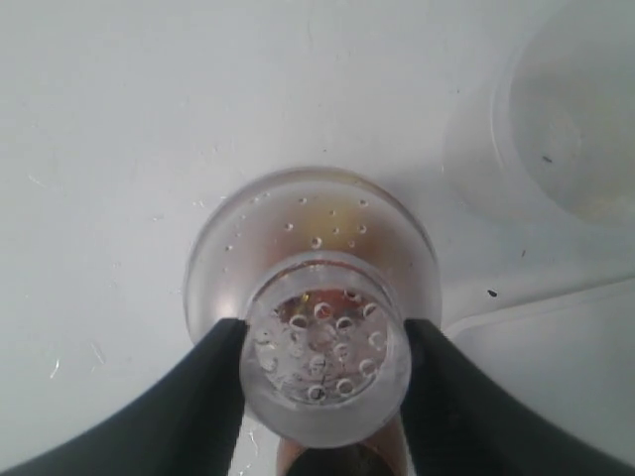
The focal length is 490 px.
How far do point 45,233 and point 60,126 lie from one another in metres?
0.074

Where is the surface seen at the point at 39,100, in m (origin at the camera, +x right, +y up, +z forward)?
(-0.190, 0.080, 0.339)

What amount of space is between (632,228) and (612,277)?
3.4 cm

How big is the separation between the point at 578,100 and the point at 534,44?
4.6 centimetres

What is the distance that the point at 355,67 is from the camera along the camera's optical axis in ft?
1.064

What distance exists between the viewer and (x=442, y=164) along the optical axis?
1.053 feet

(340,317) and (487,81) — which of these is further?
(487,81)

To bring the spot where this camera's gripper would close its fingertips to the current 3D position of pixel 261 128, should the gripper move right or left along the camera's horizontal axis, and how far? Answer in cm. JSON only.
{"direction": "left", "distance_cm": 3.8}

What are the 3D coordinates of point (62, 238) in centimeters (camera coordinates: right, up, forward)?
(-17.3, -1.5, 33.7)

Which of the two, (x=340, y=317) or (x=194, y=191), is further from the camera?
(x=194, y=191)

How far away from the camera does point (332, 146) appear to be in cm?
32.5

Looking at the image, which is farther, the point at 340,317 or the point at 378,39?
the point at 378,39

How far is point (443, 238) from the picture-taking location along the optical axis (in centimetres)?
32.1

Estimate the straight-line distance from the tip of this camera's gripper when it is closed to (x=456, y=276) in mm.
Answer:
220

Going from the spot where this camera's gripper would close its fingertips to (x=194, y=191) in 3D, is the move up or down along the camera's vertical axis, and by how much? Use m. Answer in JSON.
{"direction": "up", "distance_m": 0.049}

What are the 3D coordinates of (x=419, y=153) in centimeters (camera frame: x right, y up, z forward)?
(6.8, 4.2, 32.2)

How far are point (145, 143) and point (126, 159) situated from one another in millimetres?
17

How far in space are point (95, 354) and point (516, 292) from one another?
282 mm

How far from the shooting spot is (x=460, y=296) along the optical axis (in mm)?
319

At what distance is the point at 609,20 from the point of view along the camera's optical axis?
31.5cm

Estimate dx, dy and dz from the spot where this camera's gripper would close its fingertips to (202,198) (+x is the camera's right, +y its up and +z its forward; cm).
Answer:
(-7.8, 4.4, 21.1)

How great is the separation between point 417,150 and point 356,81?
61 millimetres

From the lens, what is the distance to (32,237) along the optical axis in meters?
0.338

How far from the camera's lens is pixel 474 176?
1.047 ft

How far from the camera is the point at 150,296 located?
33.2 centimetres
